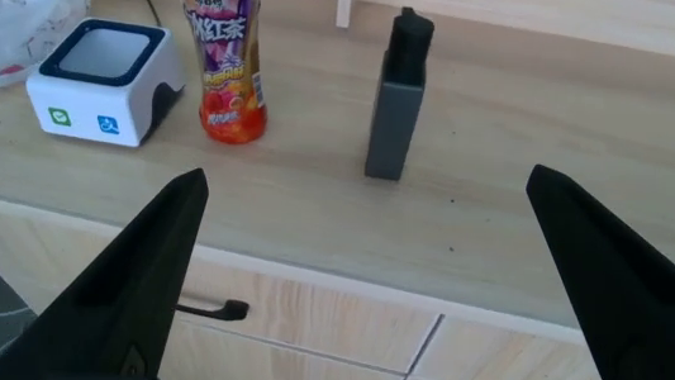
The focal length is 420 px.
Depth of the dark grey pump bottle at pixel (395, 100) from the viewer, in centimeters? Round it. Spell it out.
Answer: Thirty-two centimetres.
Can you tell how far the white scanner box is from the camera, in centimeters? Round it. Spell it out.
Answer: Thirty-six centimetres.
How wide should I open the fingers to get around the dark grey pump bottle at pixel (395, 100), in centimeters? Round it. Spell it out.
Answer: Three centimetres.
